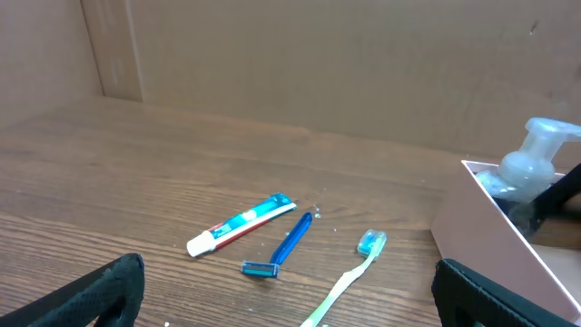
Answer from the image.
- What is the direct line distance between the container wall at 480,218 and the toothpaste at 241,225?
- 23.9 cm.
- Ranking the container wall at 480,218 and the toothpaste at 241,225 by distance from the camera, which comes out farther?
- The toothpaste.
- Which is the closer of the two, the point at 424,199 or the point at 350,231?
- The point at 350,231.
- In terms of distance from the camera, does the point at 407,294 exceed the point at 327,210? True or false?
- False.
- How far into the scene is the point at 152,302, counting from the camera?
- 25.4 cm.
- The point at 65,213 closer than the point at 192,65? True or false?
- True.
